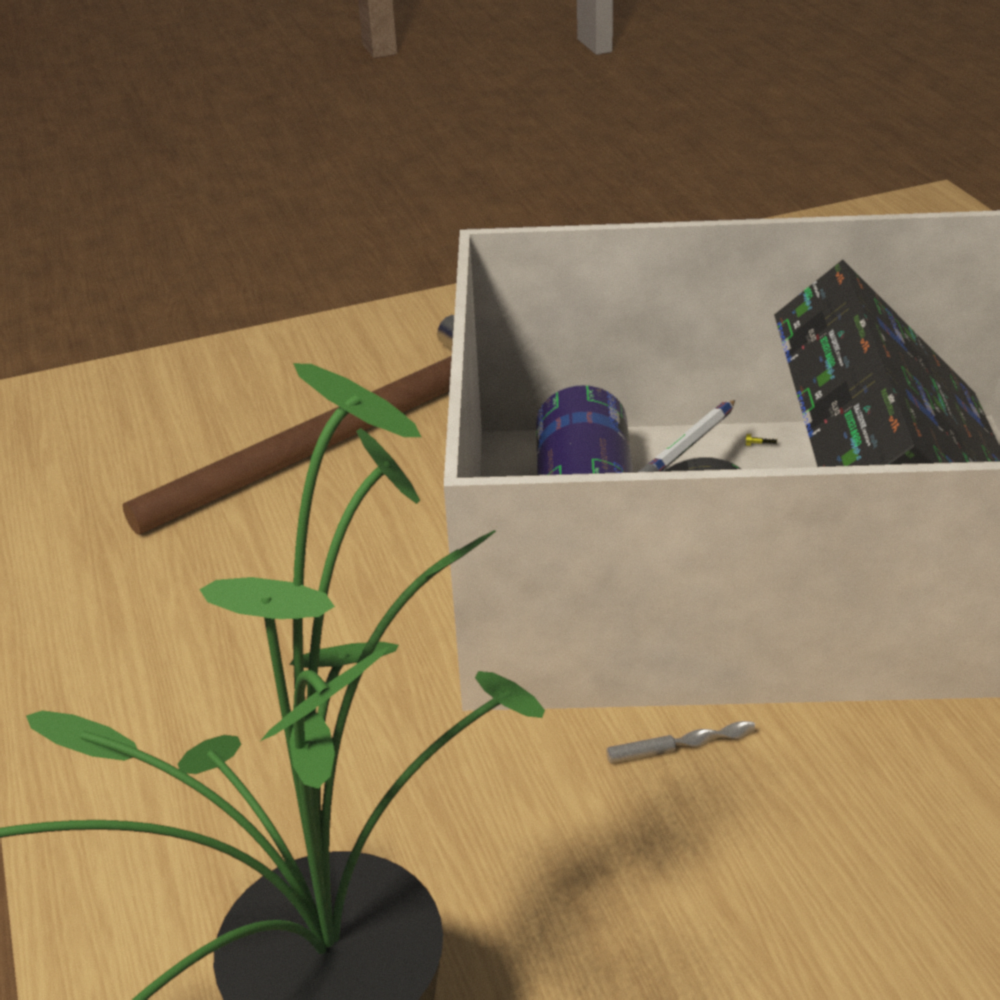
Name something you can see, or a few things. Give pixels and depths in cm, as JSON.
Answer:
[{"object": "pencil", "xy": [689, 438], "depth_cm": 98.9}]

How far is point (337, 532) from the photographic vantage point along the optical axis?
1.764ft

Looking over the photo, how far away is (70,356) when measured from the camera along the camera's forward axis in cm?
260.9

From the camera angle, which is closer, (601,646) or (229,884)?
(229,884)

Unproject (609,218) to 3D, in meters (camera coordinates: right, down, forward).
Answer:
(0.224, -0.575, 2.954)

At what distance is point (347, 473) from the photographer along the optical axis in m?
1.077

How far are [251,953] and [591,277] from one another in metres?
0.557

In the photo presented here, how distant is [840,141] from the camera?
3.205 m

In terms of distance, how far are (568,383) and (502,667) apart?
0.976ft

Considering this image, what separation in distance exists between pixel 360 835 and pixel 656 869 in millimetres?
221

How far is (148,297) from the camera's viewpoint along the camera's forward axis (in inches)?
109.12

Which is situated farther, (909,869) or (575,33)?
(575,33)

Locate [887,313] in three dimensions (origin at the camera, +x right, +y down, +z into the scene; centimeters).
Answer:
(26.3, -12.7, 98.3)

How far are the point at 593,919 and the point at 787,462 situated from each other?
0.425m

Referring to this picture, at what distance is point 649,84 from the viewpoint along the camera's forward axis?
3.517 metres

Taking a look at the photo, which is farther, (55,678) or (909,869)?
(55,678)

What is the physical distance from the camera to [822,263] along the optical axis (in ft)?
3.342

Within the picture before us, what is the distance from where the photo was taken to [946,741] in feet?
2.755
